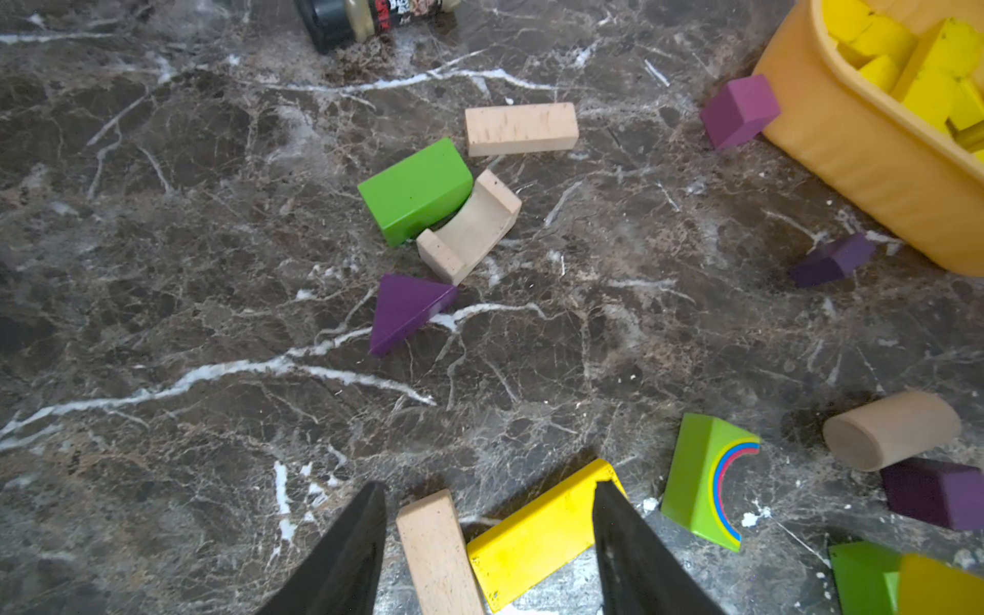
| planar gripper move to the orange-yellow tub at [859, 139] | Right: 23.3cm, then up: 7.8cm |
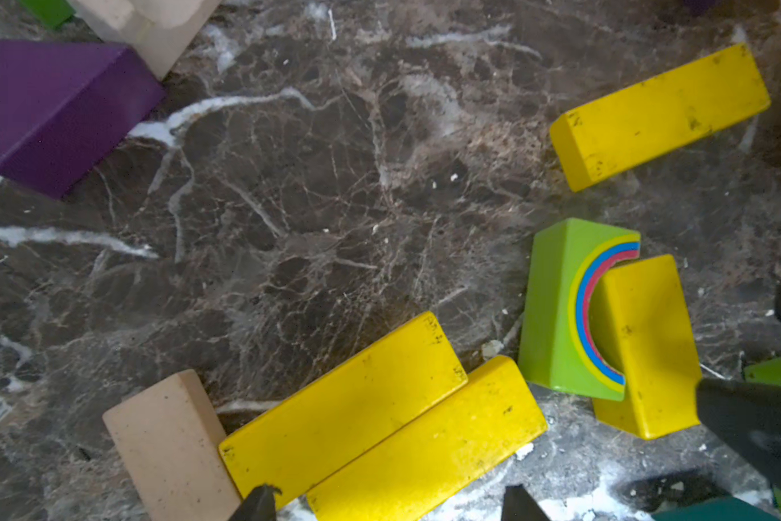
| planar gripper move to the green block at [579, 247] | Right: 6.9cm, then up: 3.9cm |
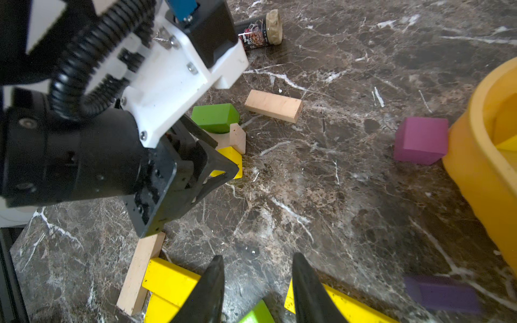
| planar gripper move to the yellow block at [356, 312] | Right: 8.0cm, then down: 8.2cm |
